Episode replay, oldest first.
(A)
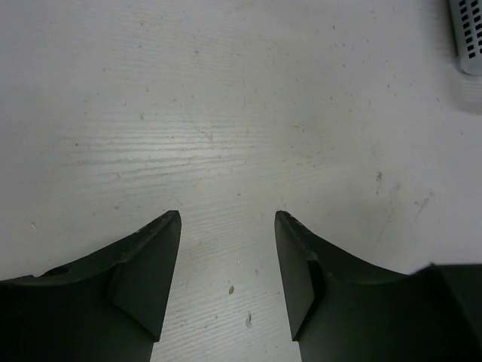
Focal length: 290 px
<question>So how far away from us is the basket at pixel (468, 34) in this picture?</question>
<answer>Close to 40 centimeters.</answer>
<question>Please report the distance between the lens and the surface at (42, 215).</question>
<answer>16 centimeters.</answer>
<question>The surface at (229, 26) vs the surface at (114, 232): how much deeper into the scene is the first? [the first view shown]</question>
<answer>That's about 6 centimeters.</answer>
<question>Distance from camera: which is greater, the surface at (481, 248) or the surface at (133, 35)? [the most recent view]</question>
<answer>The surface at (481, 248) lies farther out.</answer>
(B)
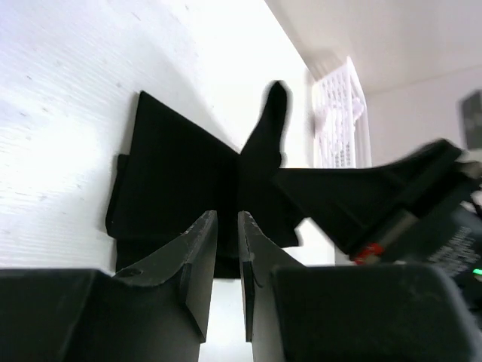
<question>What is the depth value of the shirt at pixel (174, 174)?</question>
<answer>Roughly 32 centimeters from the viewpoint.</answer>
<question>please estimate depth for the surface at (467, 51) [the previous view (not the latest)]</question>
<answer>The depth is 40 centimeters.</answer>
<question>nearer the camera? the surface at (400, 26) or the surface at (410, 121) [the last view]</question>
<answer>That's the surface at (400, 26).</answer>
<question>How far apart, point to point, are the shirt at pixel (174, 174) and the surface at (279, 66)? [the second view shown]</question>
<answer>Roughly 41 centimeters in a straight line.</answer>
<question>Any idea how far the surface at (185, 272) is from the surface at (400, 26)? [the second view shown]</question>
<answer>It comes to 82 centimeters.</answer>
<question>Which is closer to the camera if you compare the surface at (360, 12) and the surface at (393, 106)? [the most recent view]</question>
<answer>The nearer one is the surface at (360, 12).</answer>
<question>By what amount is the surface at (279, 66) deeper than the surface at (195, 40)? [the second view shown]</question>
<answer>Roughly 23 centimeters farther from the camera.</answer>
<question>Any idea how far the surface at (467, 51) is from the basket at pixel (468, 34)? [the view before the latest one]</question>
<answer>Looks like 2 centimeters.</answer>
